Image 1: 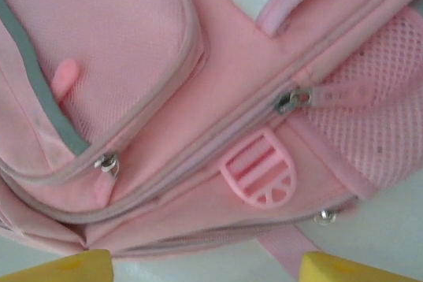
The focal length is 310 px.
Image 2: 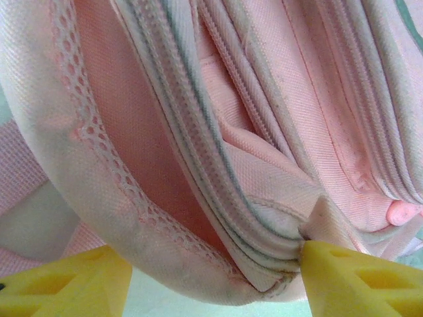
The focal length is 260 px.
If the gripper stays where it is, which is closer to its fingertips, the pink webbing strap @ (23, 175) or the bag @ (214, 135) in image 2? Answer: The bag
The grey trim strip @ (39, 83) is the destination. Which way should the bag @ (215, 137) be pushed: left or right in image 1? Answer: Left
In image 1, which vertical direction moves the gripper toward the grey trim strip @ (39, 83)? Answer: Up
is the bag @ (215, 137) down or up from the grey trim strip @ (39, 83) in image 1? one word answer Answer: Down
